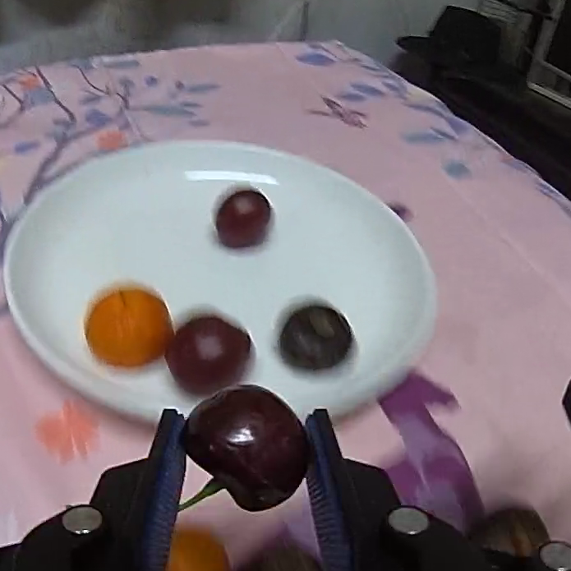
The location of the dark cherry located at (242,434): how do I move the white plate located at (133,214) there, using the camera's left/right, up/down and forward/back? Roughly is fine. right: 8 centimeters, down: 9 centimeters, back: 24 centimeters
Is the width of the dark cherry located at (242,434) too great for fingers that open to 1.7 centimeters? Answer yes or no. yes
